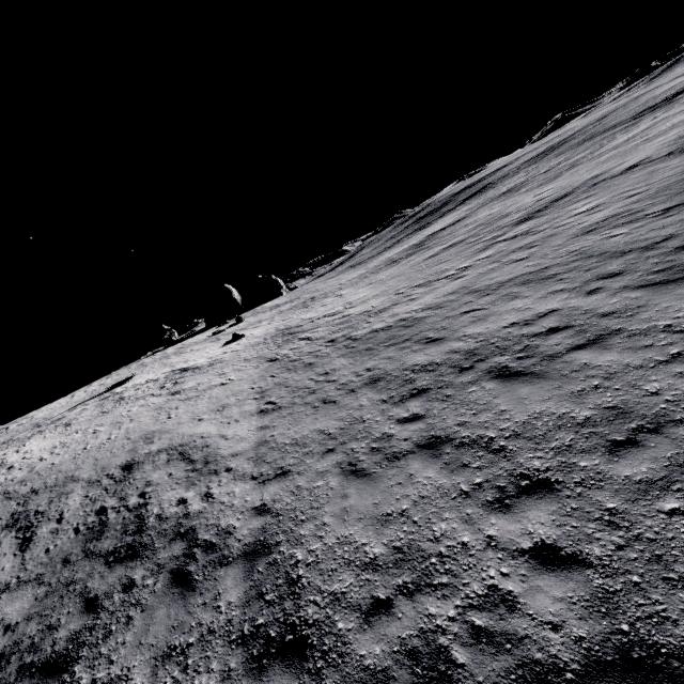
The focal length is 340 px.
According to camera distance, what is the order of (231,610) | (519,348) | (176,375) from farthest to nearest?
(176,375) > (519,348) > (231,610)

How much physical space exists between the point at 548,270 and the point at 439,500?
9.87 metres

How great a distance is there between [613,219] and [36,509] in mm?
24430

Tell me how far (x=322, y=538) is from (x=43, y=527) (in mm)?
11253

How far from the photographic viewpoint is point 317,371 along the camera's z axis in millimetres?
14367

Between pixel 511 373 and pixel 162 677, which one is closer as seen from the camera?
pixel 162 677

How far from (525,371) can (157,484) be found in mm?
11356

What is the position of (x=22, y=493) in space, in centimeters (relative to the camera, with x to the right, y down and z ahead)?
(-1347, 638, 1444)

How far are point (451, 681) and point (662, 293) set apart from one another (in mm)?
8517

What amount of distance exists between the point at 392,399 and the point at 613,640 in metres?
6.37

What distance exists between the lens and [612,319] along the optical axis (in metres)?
7.65

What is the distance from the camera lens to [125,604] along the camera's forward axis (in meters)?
7.04

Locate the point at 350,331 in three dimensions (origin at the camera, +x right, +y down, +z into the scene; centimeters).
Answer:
(42, -53, 1795)

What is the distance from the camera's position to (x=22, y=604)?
8.45m

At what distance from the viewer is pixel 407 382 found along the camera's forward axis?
9.84 metres

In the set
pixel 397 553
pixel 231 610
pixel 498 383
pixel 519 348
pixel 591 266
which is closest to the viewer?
pixel 397 553

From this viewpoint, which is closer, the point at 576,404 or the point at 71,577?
the point at 576,404

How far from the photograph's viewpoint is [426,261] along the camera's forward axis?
27484 millimetres

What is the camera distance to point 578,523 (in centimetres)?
433

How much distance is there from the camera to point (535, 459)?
5.45 m

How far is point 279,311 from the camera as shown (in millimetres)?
50312

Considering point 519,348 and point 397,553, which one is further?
point 519,348

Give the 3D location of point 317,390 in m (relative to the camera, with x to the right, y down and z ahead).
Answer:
(-0.88, 1.78, 12.48)
